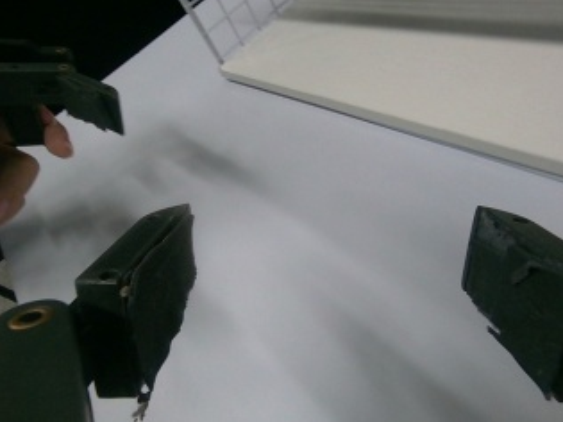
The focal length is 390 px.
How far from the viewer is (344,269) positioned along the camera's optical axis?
0.638ft

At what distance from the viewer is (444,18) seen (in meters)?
0.27

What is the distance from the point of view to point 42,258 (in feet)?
1.02

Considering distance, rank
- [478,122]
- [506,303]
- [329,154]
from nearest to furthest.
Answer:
[506,303]
[478,122]
[329,154]

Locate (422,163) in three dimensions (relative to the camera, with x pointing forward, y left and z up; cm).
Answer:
(21.4, -7.8, 2.6)

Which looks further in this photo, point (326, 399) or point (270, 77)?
point (270, 77)

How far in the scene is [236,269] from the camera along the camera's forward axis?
223 mm

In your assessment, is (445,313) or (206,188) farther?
(206,188)

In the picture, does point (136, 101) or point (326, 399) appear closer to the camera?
point (326, 399)

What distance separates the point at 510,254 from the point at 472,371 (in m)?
0.09

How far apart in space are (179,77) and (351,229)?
11.76 inches

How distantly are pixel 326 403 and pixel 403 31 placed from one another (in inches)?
9.80

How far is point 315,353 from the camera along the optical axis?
0.17 m

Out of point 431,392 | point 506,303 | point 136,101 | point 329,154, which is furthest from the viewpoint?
point 136,101

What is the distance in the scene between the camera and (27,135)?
0.747ft

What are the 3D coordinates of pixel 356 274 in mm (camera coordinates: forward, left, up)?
(190, -37, -31)

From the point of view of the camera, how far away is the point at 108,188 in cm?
33.7

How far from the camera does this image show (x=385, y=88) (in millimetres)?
247

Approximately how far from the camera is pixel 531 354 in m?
0.07

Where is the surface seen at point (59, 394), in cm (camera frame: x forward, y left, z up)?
(4.9, 2.8, -2.3)

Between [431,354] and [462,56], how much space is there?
0.18 meters

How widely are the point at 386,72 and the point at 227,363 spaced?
0.669 feet

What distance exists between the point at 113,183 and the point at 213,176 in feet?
0.36
